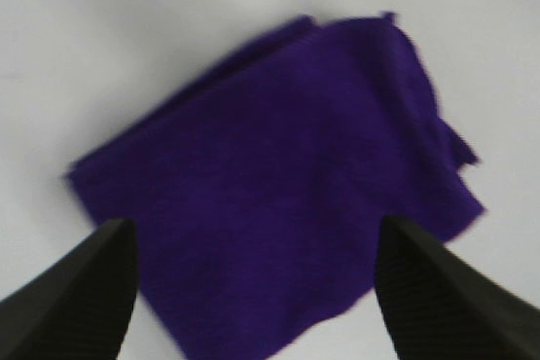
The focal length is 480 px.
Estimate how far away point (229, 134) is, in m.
0.239
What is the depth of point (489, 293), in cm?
8.3
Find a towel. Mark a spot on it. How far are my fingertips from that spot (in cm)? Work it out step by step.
Where the fingertips would meet: pixel (255, 251), depth ≈ 12.1 cm
Towel: pixel (276, 205), depth ≈ 24.2 cm
Ahead = object depth − fingertip depth = 24.2 − 12.1 = 12.1 cm
Right of the fingertips ≈ 1.1 cm
Down from the fingertips ≈ 0.9 cm
Straight-line distance = √(ahead² + right² + down²) = √(12.1² + 1.1² + 0.9²) = 12.2 cm
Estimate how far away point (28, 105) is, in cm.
21.8
